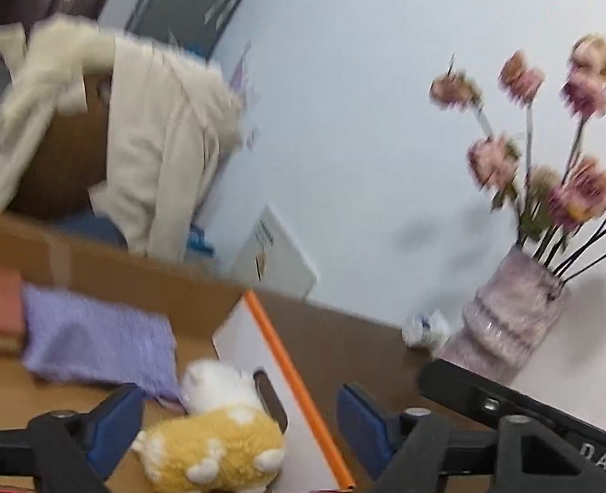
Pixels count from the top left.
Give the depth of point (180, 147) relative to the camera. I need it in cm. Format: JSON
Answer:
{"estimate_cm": 95.8}
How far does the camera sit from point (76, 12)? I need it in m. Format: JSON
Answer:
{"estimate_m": 3.543}
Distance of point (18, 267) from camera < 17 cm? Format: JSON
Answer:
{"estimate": false}
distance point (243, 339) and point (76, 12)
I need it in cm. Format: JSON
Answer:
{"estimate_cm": 438.0}
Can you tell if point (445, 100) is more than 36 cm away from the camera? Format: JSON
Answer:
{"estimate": true}
